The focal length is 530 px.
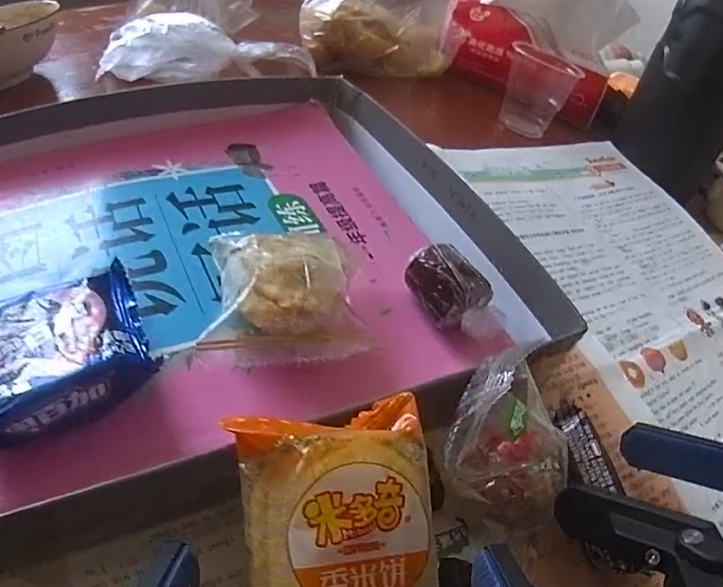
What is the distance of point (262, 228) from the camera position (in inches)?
9.56

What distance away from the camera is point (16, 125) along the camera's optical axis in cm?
23.8

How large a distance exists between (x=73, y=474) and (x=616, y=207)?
0.397 metres

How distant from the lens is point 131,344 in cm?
15.0

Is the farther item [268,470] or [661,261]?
[661,261]

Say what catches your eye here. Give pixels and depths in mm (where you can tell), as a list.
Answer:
- black flask (712, 55): 361 mm
- dark wrapped roll (447, 289): 207 mm
- blue biscuit pack (48, 367): 135 mm
- clear-wrapped pale cake (287, 284)

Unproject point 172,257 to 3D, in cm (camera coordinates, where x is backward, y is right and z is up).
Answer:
(-21.6, -7.8, 1.8)

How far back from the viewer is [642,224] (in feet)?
1.244

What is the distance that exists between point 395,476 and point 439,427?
7.4cm

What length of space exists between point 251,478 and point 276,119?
0.246m

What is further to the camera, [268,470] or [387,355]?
[387,355]

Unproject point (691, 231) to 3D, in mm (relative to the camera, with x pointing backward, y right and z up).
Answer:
(-390, 275, 66)

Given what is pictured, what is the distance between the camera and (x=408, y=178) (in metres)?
0.287

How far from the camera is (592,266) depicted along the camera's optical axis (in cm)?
31.6

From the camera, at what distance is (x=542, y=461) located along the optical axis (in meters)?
0.151

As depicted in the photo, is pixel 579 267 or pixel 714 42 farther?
pixel 714 42

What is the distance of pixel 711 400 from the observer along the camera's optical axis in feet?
0.850

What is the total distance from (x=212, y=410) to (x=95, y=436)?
0.131 ft
